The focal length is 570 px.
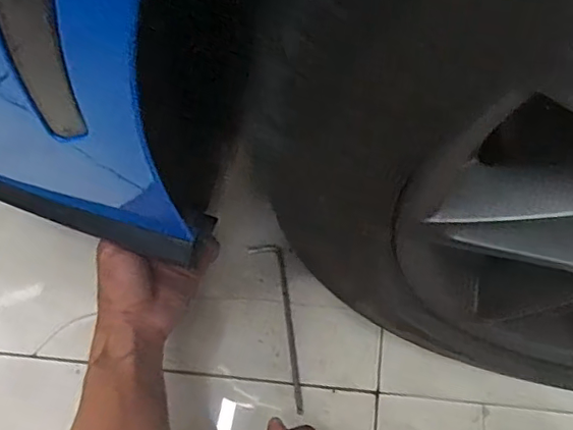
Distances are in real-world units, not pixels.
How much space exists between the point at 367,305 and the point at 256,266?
23.0 centimetres

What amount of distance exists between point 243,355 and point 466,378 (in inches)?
8.89

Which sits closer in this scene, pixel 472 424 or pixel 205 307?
pixel 472 424

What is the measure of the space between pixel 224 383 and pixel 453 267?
0.873 feet

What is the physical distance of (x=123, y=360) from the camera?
1.443 feet

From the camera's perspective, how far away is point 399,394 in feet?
1.857

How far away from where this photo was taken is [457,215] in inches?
12.12

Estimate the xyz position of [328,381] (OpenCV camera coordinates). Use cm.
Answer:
(4.3, 16.8, 57.5)

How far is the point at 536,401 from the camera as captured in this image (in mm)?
543

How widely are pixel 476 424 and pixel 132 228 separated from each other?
37.2 cm

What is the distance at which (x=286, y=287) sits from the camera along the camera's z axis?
2.031ft

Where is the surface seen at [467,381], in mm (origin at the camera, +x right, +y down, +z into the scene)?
(183, 168, 560)

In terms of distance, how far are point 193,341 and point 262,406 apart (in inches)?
3.66

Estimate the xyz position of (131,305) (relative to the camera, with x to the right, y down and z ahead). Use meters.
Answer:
(-0.123, 0.073, 0.476)

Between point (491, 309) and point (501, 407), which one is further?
point (501, 407)

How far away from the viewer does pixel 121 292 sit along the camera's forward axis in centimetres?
47.7

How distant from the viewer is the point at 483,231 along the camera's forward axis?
31.5 centimetres

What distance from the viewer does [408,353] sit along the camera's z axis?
1.896 ft

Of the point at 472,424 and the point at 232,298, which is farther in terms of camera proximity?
the point at 232,298

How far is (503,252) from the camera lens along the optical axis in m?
0.321

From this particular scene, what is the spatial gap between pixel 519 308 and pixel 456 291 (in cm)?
5.3

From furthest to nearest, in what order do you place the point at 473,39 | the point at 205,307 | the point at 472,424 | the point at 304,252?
the point at 205,307
the point at 472,424
the point at 304,252
the point at 473,39

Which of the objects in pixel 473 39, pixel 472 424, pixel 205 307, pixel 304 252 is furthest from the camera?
pixel 205 307
